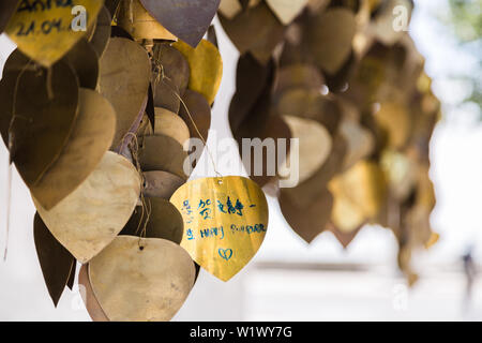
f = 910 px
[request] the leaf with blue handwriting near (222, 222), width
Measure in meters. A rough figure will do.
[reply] approx. 0.08 m
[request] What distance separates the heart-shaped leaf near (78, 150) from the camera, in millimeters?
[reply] approx. 599 mm
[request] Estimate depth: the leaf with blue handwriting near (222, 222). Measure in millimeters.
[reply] approx. 746 mm
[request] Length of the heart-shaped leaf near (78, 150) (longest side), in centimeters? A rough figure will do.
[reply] approx. 8 cm
